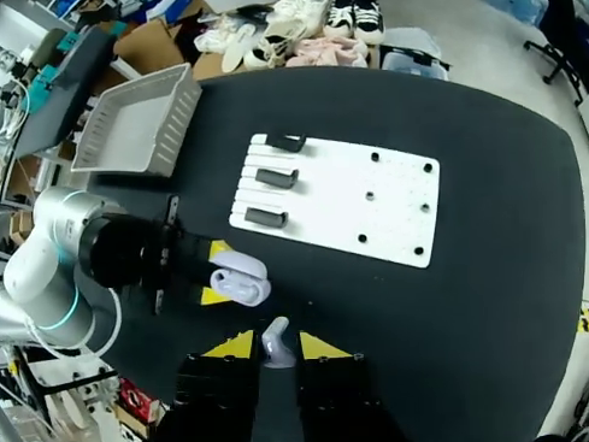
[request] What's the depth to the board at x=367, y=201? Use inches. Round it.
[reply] 13 in.
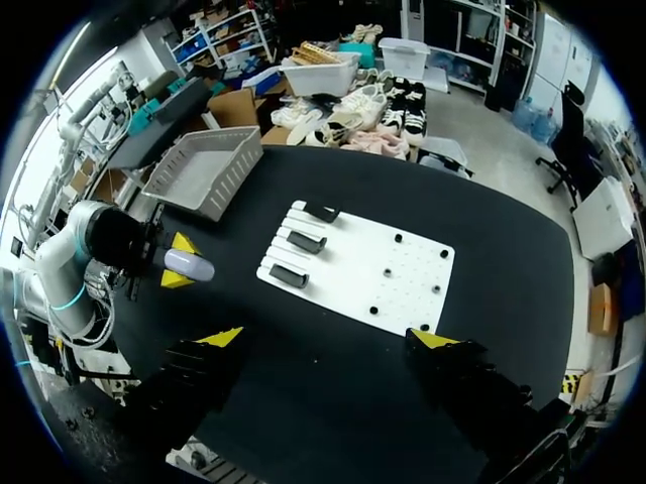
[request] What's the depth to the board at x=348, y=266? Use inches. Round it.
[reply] 13 in.
